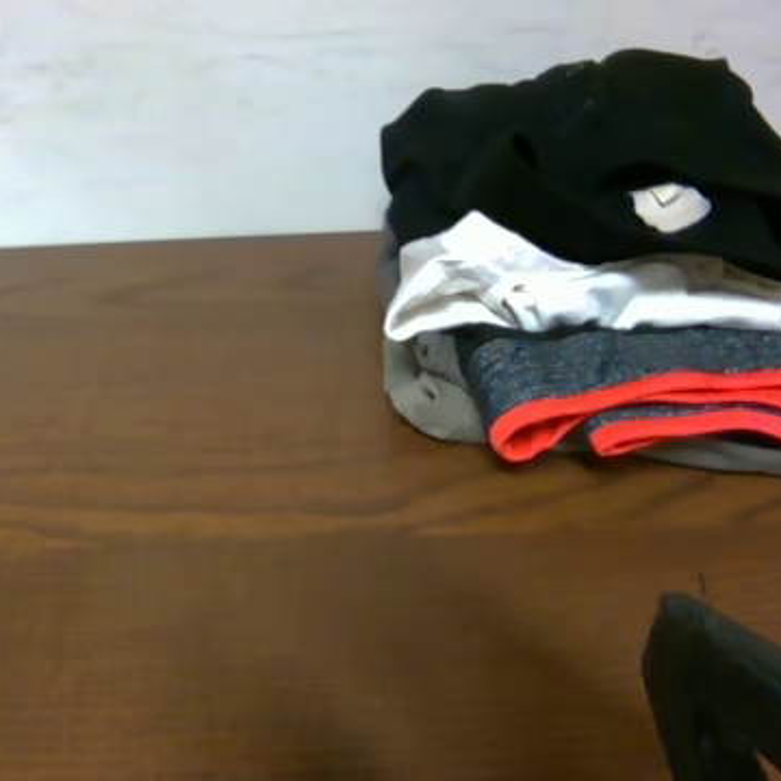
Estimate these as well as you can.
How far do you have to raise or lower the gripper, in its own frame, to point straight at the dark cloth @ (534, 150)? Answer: Up 3.7 centimeters.
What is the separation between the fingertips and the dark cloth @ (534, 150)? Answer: 28.4 centimeters.
